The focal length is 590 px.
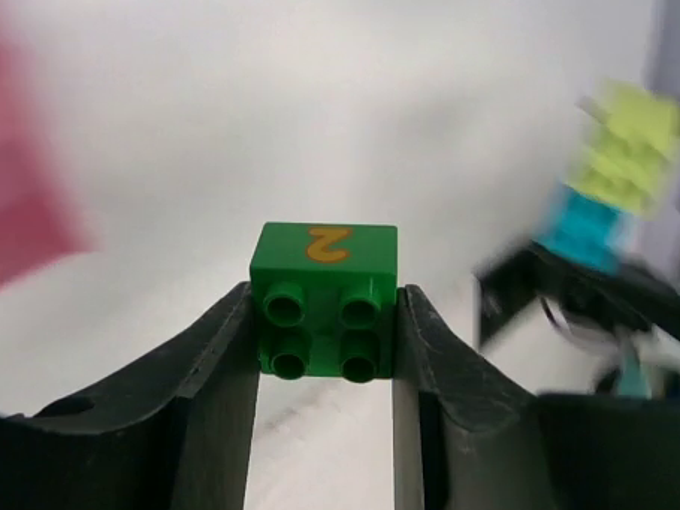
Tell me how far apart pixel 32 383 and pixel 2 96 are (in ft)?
0.53

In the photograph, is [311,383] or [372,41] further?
[311,383]

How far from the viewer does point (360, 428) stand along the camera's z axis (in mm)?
575

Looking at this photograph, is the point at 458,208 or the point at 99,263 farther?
the point at 458,208

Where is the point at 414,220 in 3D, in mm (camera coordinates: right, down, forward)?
(65, -30, 507)

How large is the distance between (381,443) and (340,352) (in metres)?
0.51

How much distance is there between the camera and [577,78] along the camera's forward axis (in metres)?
0.60

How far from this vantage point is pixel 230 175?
36.5 centimetres

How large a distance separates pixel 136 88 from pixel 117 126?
0.073ft

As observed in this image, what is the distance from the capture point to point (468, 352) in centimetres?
9.9

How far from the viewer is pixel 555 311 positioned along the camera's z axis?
2.189 feet

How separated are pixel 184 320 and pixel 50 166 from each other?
5.34 inches

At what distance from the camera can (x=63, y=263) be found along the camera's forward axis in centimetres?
31.5

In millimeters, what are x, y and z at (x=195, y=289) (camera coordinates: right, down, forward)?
(-94, 22, 380)

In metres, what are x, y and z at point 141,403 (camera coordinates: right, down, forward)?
(-0.026, 0.019, 0.077)

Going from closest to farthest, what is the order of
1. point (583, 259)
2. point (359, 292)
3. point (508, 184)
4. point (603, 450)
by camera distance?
point (603, 450), point (359, 292), point (583, 259), point (508, 184)

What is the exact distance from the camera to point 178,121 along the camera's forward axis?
32.7 centimetres

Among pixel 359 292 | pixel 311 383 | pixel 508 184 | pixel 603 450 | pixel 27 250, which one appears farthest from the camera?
pixel 508 184

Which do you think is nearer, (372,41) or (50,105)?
(50,105)

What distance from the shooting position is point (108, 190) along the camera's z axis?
31.6 centimetres

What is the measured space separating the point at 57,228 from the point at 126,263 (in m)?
0.09

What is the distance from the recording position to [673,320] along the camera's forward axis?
0.850 ft

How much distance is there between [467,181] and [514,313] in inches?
8.84
